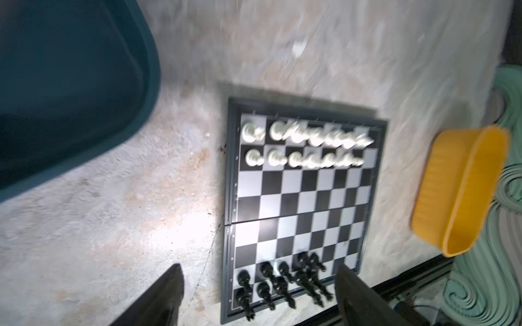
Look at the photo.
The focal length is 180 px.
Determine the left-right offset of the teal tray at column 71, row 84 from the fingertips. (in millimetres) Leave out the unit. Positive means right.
-142
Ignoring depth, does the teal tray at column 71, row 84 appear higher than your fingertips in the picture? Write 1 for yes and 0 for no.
1
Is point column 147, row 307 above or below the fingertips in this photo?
below
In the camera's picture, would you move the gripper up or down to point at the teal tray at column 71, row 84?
up
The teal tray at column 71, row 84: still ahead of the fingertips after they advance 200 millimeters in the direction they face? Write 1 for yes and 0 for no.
0
